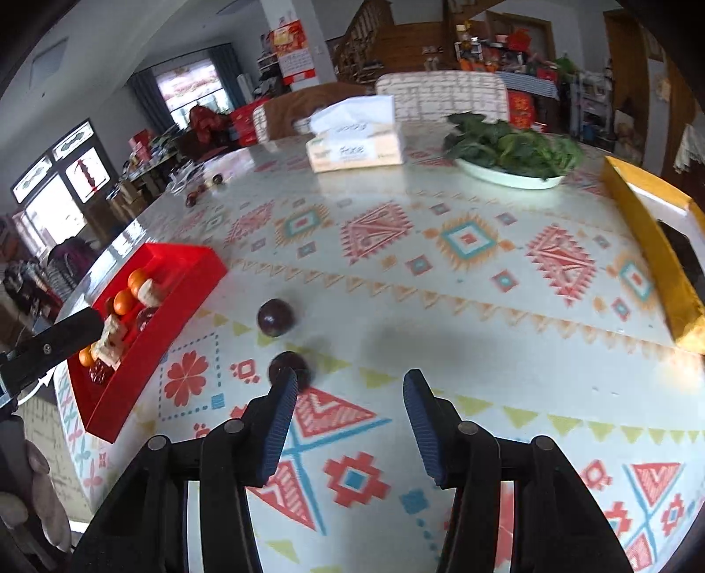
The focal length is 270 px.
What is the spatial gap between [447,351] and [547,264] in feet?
0.415

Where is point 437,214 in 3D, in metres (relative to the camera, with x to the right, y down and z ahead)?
(0.092, -0.093, 0.259)

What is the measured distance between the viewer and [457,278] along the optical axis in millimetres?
199

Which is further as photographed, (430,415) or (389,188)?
(389,188)

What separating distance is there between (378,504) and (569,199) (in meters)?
0.367

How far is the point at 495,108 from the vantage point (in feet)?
1.861

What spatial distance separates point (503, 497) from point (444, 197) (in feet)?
0.942

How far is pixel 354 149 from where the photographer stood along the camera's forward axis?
347 millimetres

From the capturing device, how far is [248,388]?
0.592 ft

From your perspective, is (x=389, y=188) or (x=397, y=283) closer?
(x=397, y=283)

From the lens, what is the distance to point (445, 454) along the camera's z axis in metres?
0.067

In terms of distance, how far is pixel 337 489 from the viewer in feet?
0.409

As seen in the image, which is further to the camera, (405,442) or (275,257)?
(275,257)

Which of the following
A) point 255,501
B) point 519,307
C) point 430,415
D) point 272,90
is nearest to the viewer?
point 430,415

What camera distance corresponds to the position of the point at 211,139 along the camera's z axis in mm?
2837

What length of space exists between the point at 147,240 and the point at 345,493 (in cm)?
60.9

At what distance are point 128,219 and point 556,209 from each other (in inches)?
199.73

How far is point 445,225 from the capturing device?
0.245m

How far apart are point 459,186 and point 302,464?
0.325 m

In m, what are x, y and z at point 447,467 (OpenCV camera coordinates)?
(0.028, 0.046, 0.063)

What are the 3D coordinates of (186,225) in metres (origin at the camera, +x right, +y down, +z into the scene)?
(-0.305, -0.149, 0.430)

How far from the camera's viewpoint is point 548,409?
0.391ft

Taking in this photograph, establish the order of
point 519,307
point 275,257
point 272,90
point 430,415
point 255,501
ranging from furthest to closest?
point 272,90 → point 275,257 → point 519,307 → point 255,501 → point 430,415
